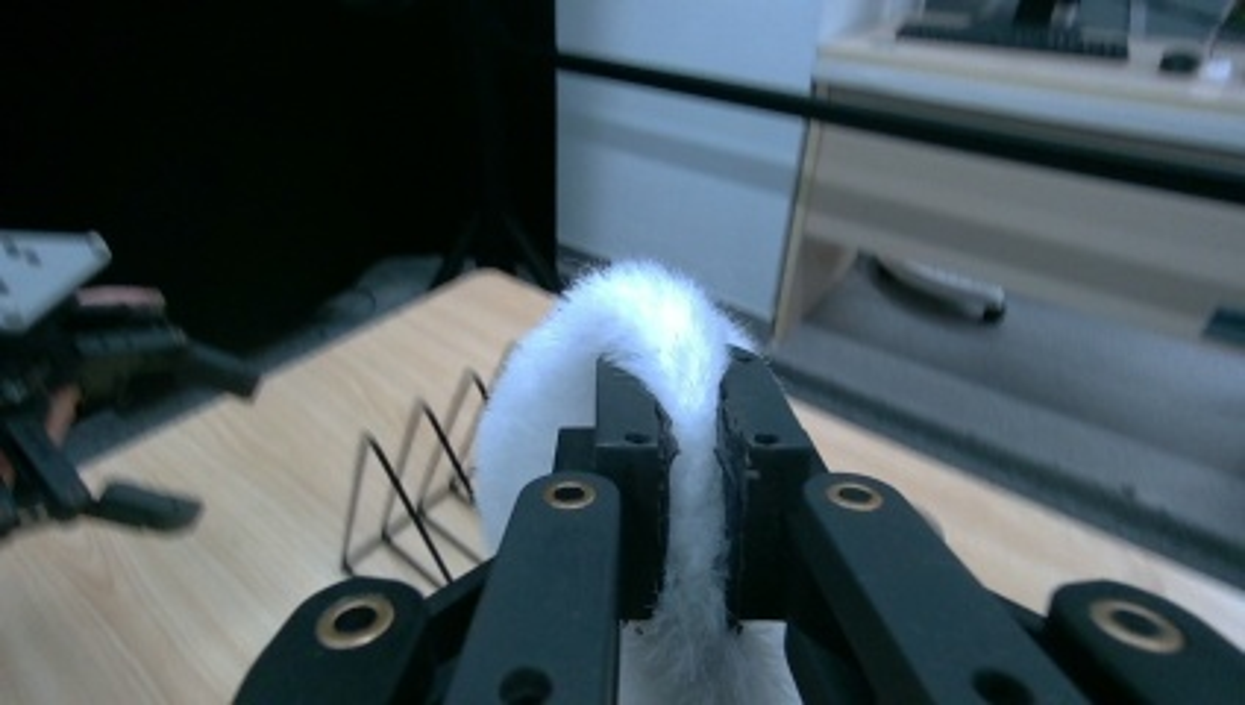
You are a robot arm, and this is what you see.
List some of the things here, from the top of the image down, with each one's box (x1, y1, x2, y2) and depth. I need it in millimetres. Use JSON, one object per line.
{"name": "black keyboard", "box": [896, 24, 1128, 62], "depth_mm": 1253}
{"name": "wooden desk", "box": [775, 26, 1245, 341], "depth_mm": 1129}
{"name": "black computer mouse", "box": [1160, 50, 1201, 73], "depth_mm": 1104}
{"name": "wooden desk", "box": [0, 273, 1245, 702], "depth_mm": 413}
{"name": "black wire rack", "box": [341, 370, 487, 588], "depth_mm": 512}

